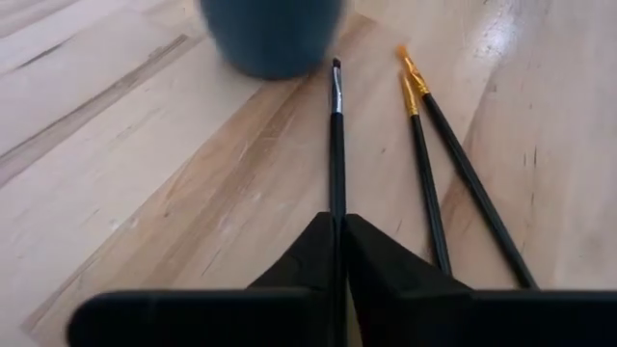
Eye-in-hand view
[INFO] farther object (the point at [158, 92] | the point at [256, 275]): point at [158, 92]
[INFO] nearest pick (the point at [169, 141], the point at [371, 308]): point at [371, 308]
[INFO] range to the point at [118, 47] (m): 0.147
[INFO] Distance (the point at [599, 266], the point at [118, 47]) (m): 0.223
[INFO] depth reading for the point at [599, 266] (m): 0.116
